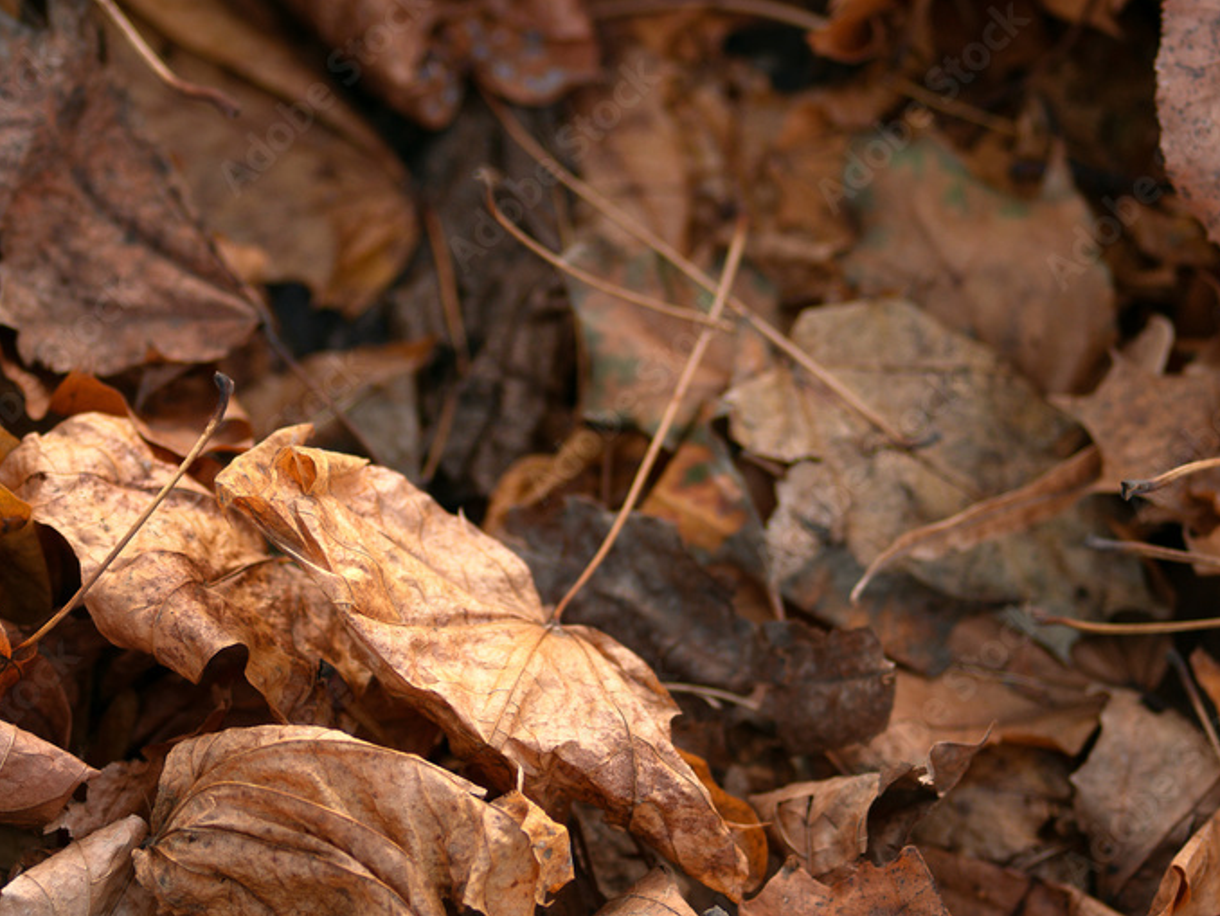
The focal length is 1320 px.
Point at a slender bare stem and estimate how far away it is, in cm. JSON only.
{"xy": [141, 519], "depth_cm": 16.9}
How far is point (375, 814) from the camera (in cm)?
15.4
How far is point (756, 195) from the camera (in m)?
0.266
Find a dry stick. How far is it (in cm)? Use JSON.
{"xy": [686, 269], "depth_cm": 24.9}
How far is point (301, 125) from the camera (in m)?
0.267
